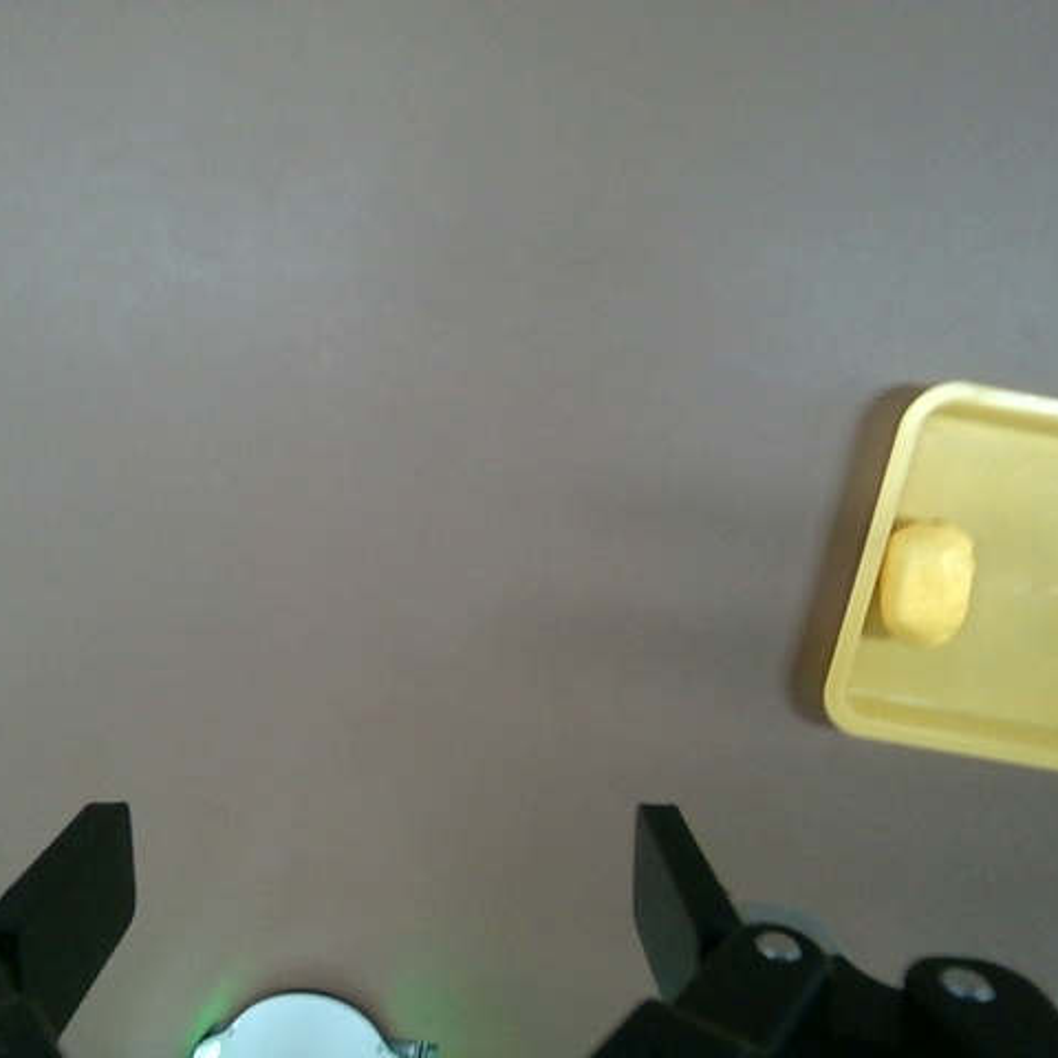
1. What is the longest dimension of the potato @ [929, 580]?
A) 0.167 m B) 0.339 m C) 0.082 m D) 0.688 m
C) 0.082 m
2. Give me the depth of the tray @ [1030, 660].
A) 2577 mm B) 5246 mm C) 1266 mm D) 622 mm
D) 622 mm
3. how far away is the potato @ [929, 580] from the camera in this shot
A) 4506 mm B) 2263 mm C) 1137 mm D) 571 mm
D) 571 mm
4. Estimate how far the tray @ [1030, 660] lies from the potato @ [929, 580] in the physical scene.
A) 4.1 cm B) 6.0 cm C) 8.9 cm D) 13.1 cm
D) 13.1 cm
